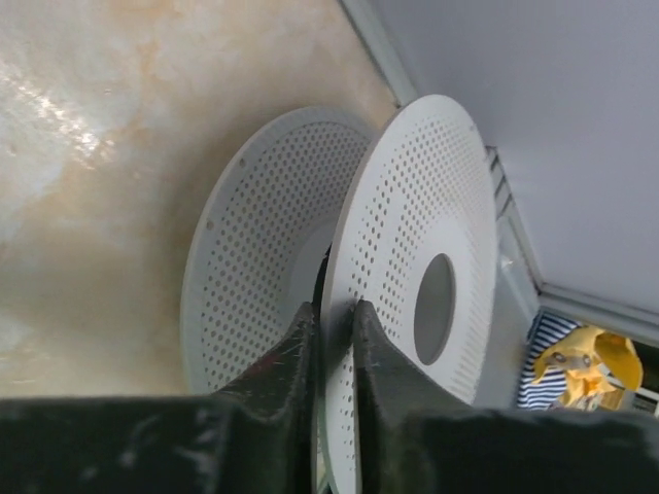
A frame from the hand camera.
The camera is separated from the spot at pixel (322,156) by 0.23 m.
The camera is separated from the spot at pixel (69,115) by 0.16 m.
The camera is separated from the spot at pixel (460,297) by 0.23 m.
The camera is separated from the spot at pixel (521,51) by 0.29 m.
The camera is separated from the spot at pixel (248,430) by 0.04 m.
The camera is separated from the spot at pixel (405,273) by 0.18 m.
